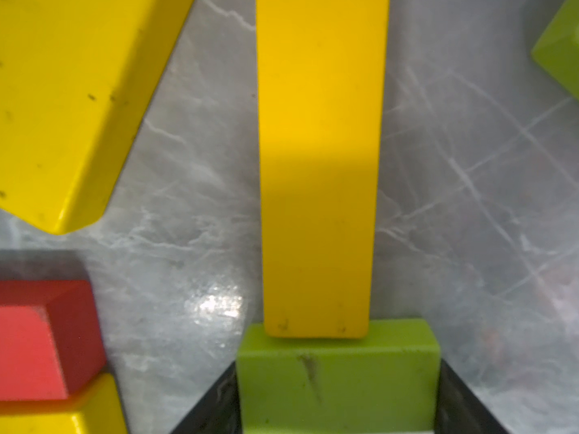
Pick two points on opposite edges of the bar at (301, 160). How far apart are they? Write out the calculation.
True span ≈ 2.7 cm
Edge pixels: (259, 160), (378, 160)
Apparent span = 378 - 259 = 119 px
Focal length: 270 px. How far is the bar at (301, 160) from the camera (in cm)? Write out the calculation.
Distance from the camera = focal length · true span / apparent span = 270 · 2.7 / 119 = 6.1 cm
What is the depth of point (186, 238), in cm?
8.1
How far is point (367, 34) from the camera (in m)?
0.058
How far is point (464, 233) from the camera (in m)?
0.084
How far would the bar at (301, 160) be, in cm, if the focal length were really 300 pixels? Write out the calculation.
Distance from the camera = focal length · true span / apparent span = 300 · 2.7 / 119 = 6.8 cm
